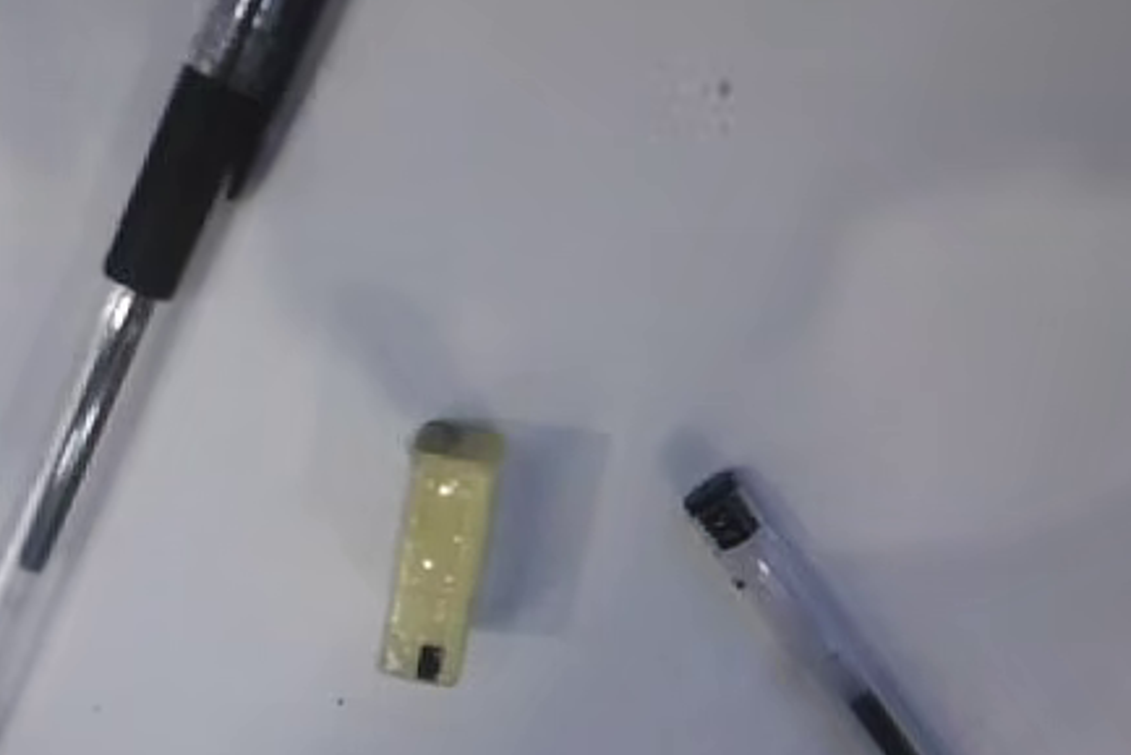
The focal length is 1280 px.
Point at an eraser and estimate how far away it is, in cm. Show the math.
Position in the image: (437, 589)
Edges: (421, 681), (461, 425)
Apparent size = sqrt((461 - 421)**2 + (681 - 425)**2) = 259 px
Actual size ~ 3.6 cm
Depth = focal length * actual size / apparent size = 1280 * 3.6 / 259 = 17.8 cm
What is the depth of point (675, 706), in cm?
19.6
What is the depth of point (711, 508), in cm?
18.0
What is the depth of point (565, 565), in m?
0.191
